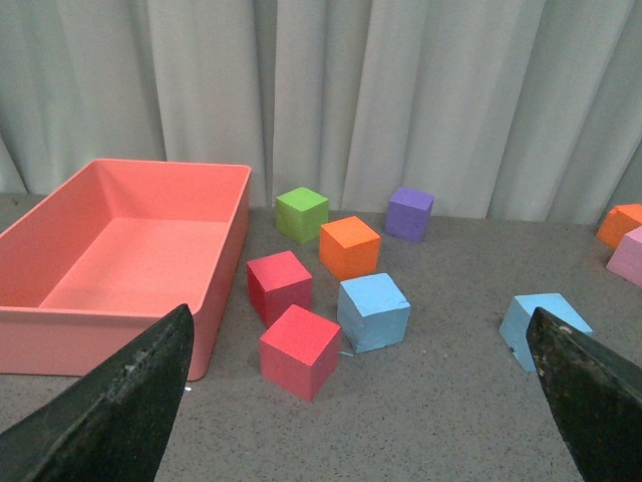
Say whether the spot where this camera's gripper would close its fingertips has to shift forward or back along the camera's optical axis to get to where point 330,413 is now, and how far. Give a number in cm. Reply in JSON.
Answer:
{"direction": "forward", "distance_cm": 28.7}

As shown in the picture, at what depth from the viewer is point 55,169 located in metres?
0.702

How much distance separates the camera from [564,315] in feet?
1.424

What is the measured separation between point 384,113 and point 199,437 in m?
0.509

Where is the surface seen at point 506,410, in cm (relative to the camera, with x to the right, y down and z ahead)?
(18.8, 16.5, 40.1)

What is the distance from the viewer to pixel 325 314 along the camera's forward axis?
0.501m

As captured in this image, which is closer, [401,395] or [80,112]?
[401,395]

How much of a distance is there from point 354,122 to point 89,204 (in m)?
0.424

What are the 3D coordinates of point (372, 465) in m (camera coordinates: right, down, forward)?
(0.046, 0.191, 0.349)

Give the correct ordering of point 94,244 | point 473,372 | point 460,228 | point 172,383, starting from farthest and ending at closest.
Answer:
point 460,228 > point 94,244 > point 473,372 > point 172,383

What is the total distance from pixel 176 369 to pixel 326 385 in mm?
349

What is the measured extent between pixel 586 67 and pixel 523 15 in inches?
5.06

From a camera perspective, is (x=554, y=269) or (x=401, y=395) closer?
(x=401, y=395)

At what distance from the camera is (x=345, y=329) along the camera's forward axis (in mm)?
470

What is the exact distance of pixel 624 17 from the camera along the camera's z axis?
1.803 ft

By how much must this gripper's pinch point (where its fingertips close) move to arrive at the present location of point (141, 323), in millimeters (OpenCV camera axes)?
(-166, 49, 246)

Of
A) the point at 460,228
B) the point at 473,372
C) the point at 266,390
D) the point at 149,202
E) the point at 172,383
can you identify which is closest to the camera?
the point at 172,383

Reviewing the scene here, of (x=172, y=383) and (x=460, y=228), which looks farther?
(x=460, y=228)

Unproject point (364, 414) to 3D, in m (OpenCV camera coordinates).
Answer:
(0.043, 0.163, 0.390)

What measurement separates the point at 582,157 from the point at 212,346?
0.672m

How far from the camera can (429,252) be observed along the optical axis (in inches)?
24.87

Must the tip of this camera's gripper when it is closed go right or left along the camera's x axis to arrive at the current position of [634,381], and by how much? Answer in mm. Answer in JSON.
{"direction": "right", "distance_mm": 47}

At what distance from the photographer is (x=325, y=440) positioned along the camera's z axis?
0.366 m

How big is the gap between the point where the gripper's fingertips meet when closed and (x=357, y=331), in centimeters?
34.5

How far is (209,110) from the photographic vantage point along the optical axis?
25.07 inches

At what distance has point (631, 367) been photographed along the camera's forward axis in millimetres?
76

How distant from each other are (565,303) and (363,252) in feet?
0.806
